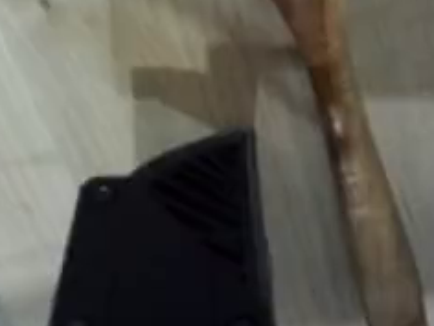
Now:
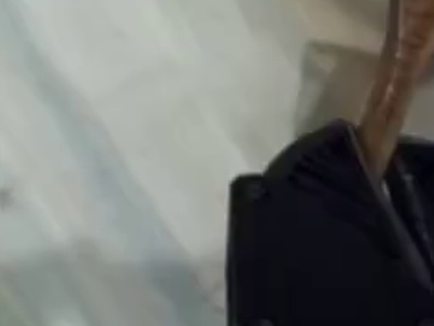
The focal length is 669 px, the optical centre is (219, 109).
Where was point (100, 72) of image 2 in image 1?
[0, 239]
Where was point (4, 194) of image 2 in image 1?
out of view
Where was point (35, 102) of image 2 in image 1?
out of view
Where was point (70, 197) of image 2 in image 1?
out of view
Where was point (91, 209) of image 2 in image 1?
out of view
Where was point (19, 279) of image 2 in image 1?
out of view
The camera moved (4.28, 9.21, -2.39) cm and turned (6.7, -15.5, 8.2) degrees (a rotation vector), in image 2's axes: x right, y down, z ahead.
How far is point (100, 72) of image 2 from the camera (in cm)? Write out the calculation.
Match in image 1: (0, 239)
Lens distortion: small
Corrected for the turn = (0, 239) rotated by (-6.7, 15.5, -8.2) degrees = (210, 332)
Disparity in y = 332 − 72 = 260 px
Pixels from centre = 332 − 109 = 223 px
Depth = (focal length × move down − pixels from centre × move ahead) ÷ disparity = (669 × 9.21 − 223 × (-2.39)) ÷ 260 = (6161.49 − (-532.97)) ÷ 260 = 6694.46 ÷ 260 = 25.7 cm
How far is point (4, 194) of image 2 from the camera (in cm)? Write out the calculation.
Match in image 1: out of view, so can't triangulate
Depth by eye ≈ 29.2 cm
